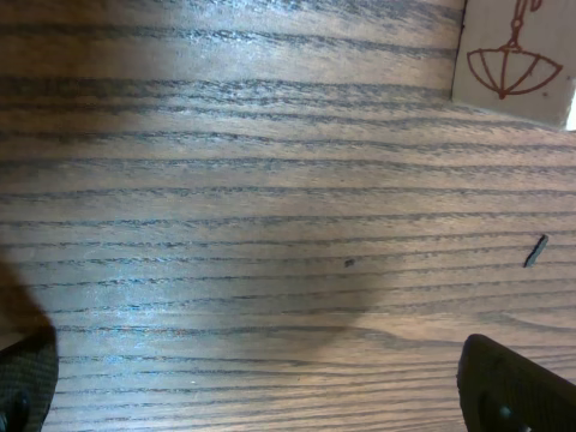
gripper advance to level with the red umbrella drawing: 16 millimeters
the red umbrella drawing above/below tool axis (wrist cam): up by 64 millimeters
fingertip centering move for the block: right by 57 millimeters / up by 65 millimeters
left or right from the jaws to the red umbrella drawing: right
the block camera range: 74 millimeters
